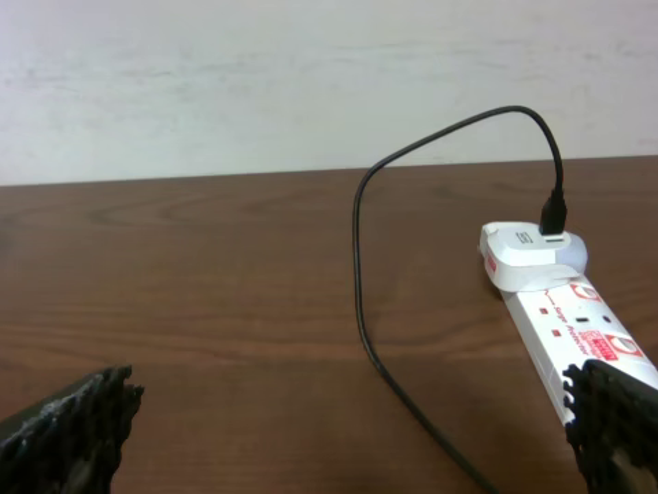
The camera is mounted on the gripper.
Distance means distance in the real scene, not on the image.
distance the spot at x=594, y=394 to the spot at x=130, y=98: 24.4 inches.
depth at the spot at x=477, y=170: 23.1 inches.
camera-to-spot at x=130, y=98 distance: 22.7 inches.
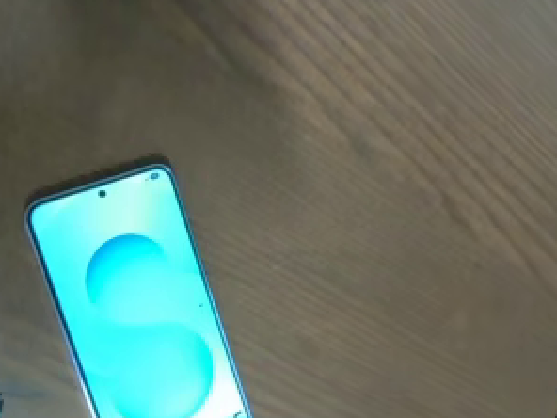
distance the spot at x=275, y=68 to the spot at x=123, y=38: 3.3 inches.
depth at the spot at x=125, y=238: 11.0 inches.
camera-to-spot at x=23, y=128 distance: 10.5 inches.
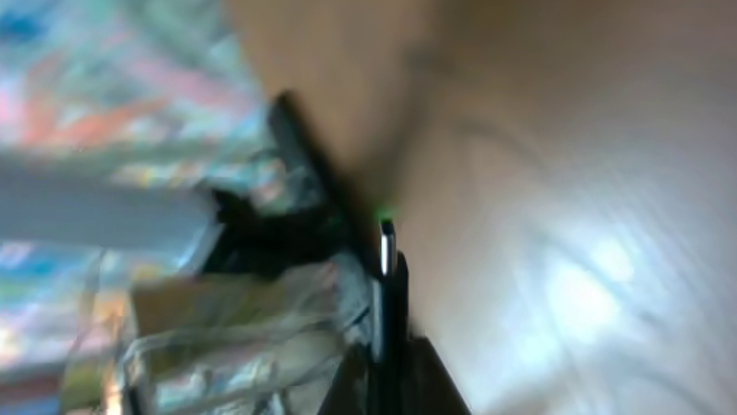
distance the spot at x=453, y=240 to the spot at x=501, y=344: 3.6 inches.
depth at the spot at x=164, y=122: 40.0 inches.
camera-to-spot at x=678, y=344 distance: 10.6 inches.
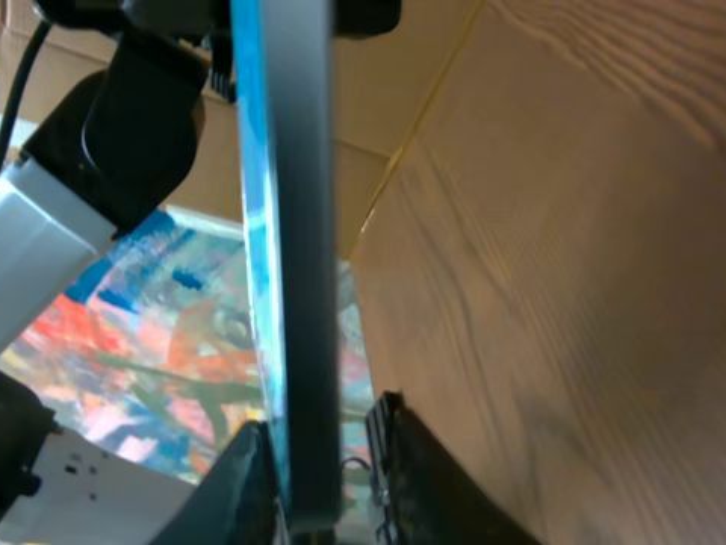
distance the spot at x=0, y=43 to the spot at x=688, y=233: 31.3 inches.
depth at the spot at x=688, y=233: 12.5 inches.
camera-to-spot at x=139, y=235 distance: 32.5 inches.
